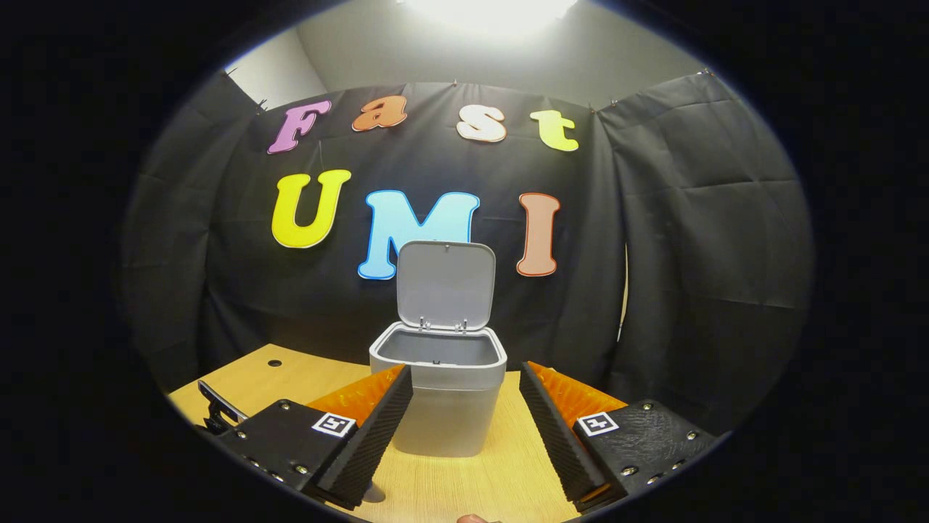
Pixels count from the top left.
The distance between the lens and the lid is 0.434 metres.
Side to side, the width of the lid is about 0.188 metres.
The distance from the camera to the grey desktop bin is 0.449 metres.
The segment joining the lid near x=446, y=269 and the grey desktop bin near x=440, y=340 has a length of 0.164 metres.
